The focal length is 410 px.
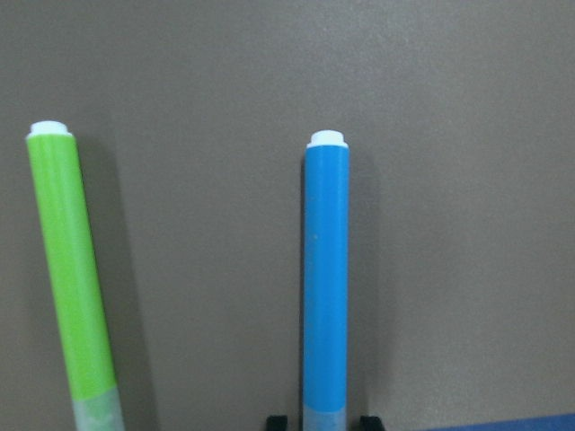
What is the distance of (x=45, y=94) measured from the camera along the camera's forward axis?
153 millimetres

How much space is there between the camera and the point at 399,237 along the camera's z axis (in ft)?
0.505

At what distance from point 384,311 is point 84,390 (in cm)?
10.8

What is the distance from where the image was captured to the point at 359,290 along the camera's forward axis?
15.3cm

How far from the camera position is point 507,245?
0.506ft

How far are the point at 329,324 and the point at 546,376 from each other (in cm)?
8.7

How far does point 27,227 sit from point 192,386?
0.085 metres

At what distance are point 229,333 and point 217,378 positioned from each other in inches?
0.67

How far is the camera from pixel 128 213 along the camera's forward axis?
0.503ft

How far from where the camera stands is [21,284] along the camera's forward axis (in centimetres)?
15.3

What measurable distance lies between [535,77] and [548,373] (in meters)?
0.111

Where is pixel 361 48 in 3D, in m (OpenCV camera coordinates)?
(0.028, -0.062, 0.154)

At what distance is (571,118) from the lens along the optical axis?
155mm

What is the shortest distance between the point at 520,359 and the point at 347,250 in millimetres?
79

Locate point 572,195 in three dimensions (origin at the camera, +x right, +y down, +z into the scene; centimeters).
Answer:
(10.7, -0.7, 15.5)

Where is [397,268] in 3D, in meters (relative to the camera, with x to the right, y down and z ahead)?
(0.041, 0.020, 0.154)

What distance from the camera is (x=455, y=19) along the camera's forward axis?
0.508ft

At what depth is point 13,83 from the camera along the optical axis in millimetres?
153
